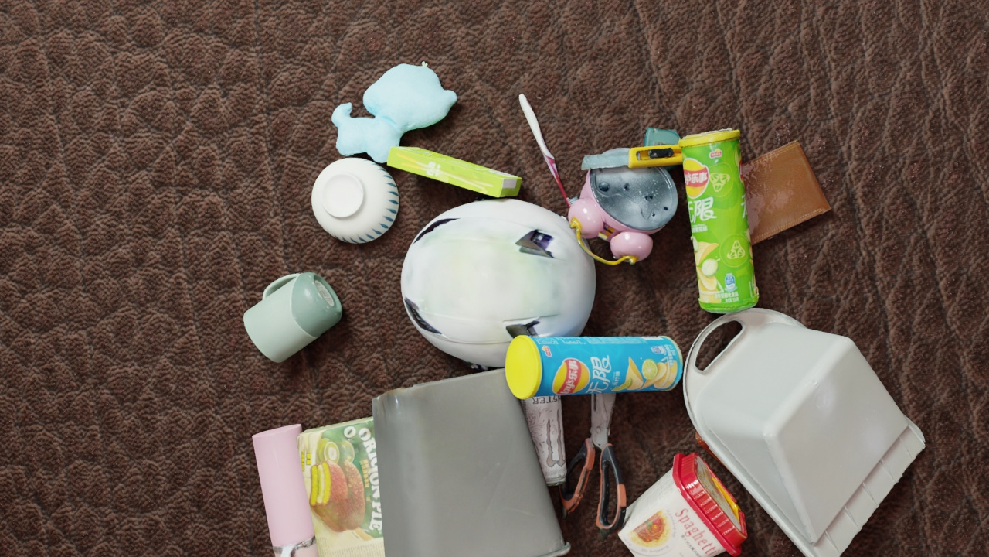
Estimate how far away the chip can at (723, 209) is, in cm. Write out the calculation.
Edges: (708, 131), (729, 313)
Actual span across the view: about 22.3 cm
Span in the image = sqrt((729 - 708)^2 + (313 - 131)^2) = 183 px
Focal length: about 710 px
Distance = focal length * actual span / span in the image = 710 * 22.3 / 183 = 86.5 cm
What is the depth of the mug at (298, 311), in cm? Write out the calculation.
Edges: (251, 341), (330, 285)
Actual span across the view: about 13.0 cm
Span in the image = sqrt((330 - 251)^2 + (341 - 285)^2) = 97 px
Distance = focal length * actual span / span in the image = 710 * 13.0 / 97 = 95.2 cm
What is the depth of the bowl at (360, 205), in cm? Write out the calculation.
Edges: (310, 200), (399, 200)
Actual span across the view: about 11.8 cm
Span in the image = 399 - 310 = 89 px
Distance = focal length * actual span / span in the image = 710 * 11.8 / 89 = 94.1 cm
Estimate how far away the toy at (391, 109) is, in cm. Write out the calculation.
Edges: (338, 151), (437, 75)
Actual span across the view: about 16.7 cm
Span in the image = sqrt((437 - 338)^2 + (151 - 75)^2) = 125 px
Distance = focal length * actual span / span in the image = 710 * 16.7 / 125 = 94.9 cm
